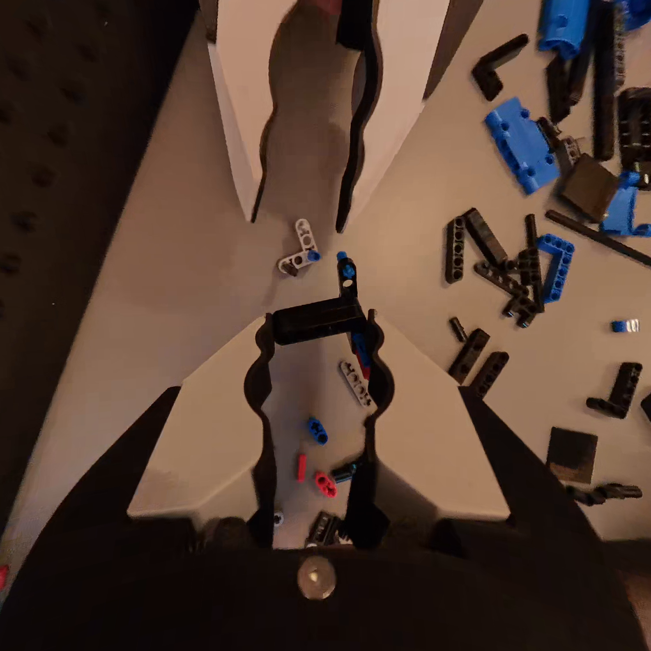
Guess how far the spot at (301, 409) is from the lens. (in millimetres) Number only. 188
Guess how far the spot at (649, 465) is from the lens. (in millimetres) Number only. 223
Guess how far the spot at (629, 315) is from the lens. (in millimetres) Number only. 229
